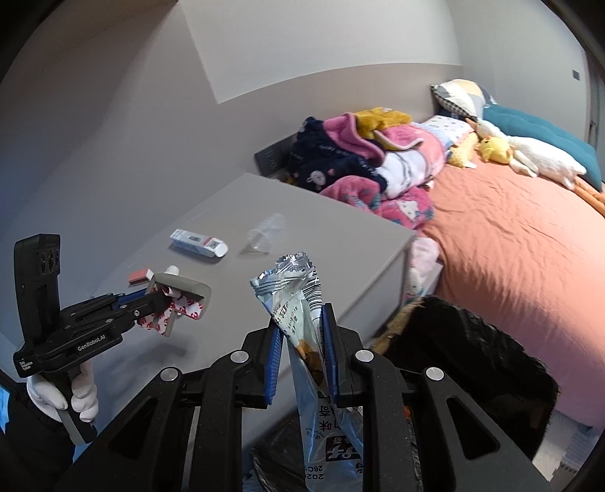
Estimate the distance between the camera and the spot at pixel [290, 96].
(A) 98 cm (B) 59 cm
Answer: B
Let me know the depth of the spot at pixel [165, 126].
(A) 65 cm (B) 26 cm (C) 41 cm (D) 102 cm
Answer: C
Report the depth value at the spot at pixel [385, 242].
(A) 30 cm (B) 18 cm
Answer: A
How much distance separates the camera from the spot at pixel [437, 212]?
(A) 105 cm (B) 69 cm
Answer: B
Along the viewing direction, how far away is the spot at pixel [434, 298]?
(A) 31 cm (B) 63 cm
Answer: A
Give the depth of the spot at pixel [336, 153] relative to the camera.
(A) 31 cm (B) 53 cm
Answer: B
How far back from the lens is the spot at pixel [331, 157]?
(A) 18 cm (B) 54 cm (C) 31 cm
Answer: B
